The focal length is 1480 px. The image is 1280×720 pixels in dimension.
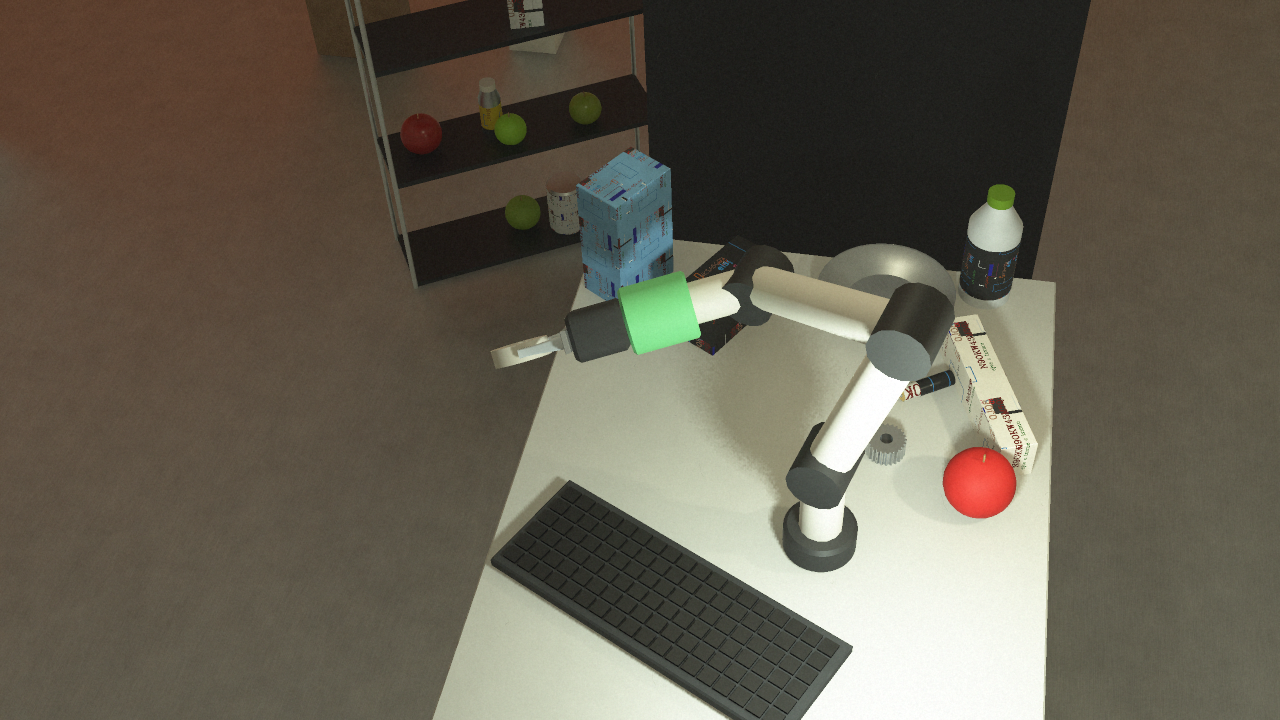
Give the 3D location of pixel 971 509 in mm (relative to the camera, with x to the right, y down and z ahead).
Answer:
(342, 154, 1525)

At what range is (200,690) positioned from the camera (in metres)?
2.302

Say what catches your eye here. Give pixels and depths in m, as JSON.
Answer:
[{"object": "keyboard", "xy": [672, 608], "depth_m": 1.477}, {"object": "box", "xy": [625, 223], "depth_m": 1.703}]

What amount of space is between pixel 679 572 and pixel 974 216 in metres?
0.556

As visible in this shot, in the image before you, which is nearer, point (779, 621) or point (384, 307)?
point (779, 621)

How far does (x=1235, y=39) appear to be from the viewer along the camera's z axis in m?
3.371

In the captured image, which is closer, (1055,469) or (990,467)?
(990,467)

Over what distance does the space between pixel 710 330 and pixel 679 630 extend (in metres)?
0.393

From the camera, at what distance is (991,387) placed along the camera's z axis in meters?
1.618

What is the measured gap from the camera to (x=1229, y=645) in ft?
7.504

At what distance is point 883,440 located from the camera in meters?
1.627

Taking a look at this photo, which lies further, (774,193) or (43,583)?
(43,583)

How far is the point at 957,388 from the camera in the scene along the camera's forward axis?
1679mm

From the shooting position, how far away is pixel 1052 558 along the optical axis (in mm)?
2411

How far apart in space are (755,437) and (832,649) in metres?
0.293

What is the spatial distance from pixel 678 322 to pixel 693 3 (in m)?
0.693

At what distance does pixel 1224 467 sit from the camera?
8.288ft

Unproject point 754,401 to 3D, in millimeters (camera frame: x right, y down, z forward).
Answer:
(131, 47, 1685)
